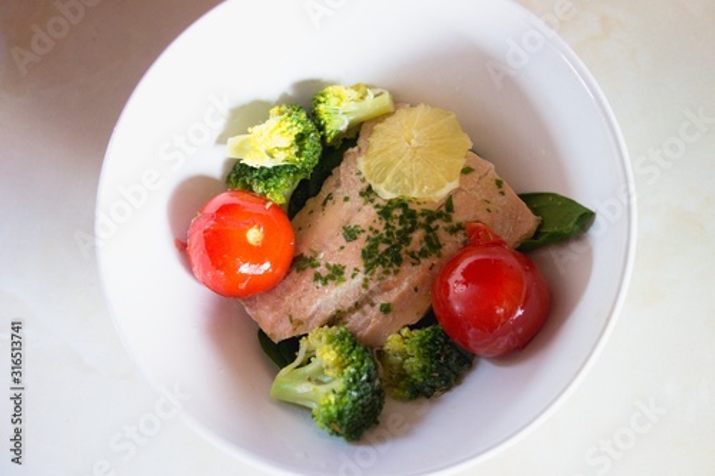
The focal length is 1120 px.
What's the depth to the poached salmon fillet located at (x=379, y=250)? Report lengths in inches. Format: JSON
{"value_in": 18.8}
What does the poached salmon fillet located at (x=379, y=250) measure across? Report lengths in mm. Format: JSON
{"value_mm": 74}
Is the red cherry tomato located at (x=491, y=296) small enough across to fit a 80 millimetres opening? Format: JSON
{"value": true}
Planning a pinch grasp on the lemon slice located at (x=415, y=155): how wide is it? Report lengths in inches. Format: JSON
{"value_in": 1.8}
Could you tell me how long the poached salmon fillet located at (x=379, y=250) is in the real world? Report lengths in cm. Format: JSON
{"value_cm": 12.3}
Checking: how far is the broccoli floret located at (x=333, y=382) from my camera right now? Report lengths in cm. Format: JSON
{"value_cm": 45.5}
